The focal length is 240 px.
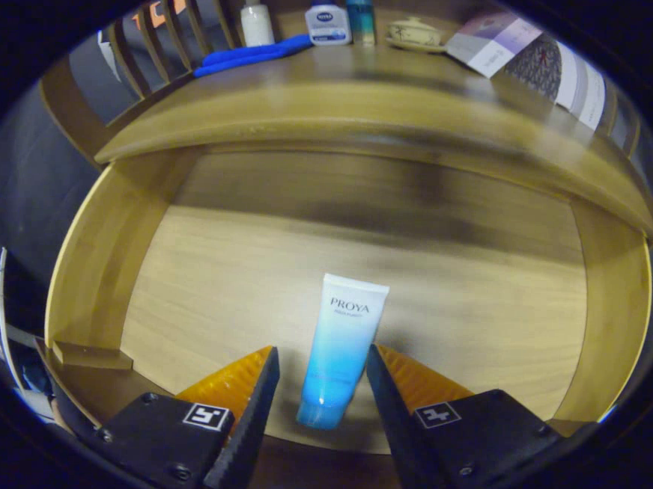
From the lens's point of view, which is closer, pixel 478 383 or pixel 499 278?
pixel 478 383

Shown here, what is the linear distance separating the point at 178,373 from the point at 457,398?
0.221m

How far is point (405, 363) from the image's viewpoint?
111 mm

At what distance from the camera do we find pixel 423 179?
0.750 ft

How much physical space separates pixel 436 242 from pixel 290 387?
182 mm

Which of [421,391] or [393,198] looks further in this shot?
[393,198]

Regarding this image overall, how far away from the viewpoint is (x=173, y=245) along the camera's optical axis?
223mm

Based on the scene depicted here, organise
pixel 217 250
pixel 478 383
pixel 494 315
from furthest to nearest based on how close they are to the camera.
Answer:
pixel 217 250, pixel 494 315, pixel 478 383

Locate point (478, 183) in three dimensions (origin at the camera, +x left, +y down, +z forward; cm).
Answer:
(-16.7, -7.9, 22.0)

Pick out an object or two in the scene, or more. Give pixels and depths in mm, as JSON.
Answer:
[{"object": "open drawer", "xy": [198, 281], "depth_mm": 201}, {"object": "countertop", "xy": [365, 95], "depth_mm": 105}]

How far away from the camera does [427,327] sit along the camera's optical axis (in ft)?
0.526

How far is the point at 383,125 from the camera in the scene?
0.092 m

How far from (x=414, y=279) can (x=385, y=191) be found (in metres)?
0.103

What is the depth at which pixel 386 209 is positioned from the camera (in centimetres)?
21.5

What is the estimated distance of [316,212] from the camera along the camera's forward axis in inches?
8.74

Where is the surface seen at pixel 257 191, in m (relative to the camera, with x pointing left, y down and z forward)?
(0.073, -0.065, 0.244)

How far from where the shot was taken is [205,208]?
0.241 m

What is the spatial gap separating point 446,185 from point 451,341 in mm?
173
